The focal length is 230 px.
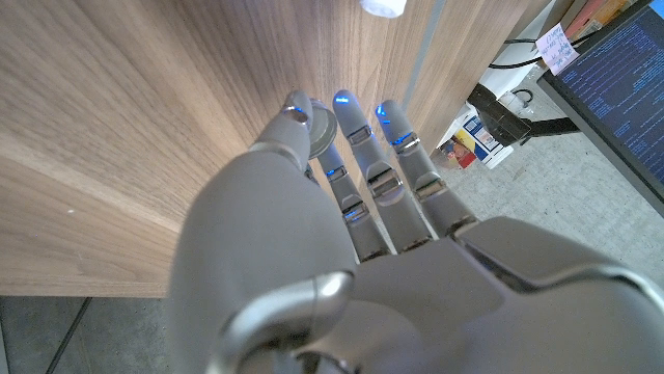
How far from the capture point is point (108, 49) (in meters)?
0.116

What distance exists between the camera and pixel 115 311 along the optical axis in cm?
89.8

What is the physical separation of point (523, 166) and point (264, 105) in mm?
1379

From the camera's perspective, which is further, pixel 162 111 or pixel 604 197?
pixel 604 197

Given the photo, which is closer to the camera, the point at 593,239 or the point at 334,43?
the point at 334,43

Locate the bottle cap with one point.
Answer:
(323, 129)

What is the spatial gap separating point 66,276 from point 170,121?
0.571 feet

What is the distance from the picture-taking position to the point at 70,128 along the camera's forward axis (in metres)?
0.130

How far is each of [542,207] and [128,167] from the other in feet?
4.744

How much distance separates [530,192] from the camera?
1097 mm

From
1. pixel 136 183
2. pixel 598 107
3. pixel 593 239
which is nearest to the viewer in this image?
pixel 136 183

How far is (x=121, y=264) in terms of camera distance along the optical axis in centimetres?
23.7

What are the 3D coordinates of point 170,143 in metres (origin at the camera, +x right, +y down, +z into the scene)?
(-0.122, -0.038, 0.173)

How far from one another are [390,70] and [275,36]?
0.165 m

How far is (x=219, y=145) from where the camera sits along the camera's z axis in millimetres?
202

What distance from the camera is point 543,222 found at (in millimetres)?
1049

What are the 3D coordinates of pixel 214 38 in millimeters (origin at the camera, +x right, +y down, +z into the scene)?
(-73, -90, 141)

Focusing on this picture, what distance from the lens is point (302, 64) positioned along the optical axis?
19.5cm
